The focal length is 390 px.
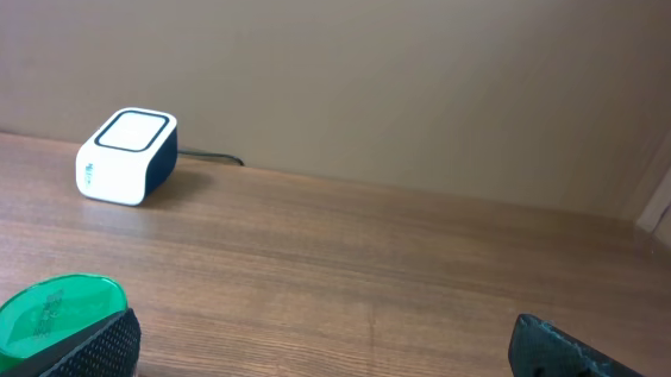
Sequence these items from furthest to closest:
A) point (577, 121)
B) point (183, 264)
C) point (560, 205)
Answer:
point (560, 205), point (577, 121), point (183, 264)

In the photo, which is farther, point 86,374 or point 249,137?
point 249,137

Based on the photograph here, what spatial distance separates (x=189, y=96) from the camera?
23.00 inches

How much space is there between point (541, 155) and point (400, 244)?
30.7 centimetres

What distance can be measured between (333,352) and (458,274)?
19.5 cm

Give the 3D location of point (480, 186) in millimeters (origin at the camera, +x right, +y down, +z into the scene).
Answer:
(239, -4, 645)

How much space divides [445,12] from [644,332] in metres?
0.443

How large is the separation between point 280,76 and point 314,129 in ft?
0.309

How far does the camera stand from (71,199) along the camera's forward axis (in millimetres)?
461

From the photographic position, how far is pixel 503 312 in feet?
1.302

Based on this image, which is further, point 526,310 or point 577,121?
point 577,121

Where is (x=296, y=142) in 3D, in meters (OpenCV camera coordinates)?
(-0.062, -0.074, 0.615)

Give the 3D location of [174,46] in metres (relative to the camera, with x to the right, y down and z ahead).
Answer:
(-0.234, -0.205, 0.551)

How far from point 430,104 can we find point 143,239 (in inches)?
17.02

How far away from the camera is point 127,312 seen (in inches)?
3.52

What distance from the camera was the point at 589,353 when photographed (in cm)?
7.2

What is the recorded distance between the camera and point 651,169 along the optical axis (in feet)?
2.056

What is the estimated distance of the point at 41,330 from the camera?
197mm

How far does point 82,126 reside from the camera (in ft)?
1.988

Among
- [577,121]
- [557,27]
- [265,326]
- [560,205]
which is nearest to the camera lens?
[265,326]

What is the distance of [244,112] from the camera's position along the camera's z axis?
59.4 centimetres

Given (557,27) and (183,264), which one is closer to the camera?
(183,264)

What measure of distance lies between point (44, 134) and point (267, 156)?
36.6cm
